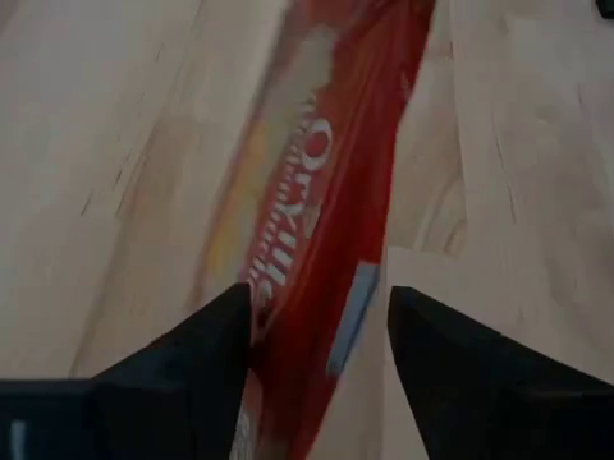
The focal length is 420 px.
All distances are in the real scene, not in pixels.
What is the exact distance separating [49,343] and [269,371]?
129mm

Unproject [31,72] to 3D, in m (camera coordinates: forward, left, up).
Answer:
(0.241, 0.166, 0.095)

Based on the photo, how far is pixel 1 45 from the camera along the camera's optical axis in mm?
247

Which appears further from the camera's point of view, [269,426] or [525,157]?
[525,157]

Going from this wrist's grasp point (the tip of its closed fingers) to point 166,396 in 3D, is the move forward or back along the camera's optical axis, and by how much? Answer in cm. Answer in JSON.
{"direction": "back", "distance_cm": 5.7}

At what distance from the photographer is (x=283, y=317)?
0.331 ft

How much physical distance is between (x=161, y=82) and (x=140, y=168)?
0.065m

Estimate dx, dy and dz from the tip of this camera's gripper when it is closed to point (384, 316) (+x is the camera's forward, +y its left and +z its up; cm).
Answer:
(9.8, -3.3, -2.3)

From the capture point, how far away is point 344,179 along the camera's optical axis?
0.320ft

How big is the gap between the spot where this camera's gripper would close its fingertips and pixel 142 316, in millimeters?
114

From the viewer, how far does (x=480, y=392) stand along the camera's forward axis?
6.6 cm

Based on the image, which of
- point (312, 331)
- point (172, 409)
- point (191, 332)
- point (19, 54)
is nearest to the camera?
point (172, 409)

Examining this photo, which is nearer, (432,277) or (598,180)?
(432,277)

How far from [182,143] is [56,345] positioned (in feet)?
0.404

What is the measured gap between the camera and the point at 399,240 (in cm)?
22.9

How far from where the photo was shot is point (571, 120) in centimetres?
29.9

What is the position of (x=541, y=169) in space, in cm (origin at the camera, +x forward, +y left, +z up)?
(27.2, -15.1, 3.9)

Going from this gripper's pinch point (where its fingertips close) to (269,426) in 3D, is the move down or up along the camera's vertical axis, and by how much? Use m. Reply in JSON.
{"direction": "down", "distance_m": 0.028}

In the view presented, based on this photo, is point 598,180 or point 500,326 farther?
point 598,180

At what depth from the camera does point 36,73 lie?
241mm

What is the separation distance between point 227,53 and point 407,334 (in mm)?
242

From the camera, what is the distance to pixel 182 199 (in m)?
0.218

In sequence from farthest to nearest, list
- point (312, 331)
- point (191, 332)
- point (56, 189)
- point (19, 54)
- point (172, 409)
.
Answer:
point (19, 54) > point (56, 189) > point (312, 331) > point (191, 332) > point (172, 409)

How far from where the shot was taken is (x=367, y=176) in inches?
3.75

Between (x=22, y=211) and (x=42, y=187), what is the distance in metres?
0.016

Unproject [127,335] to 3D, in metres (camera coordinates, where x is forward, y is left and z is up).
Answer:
(0.182, 0.081, -0.048)

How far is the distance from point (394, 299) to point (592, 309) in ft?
0.613
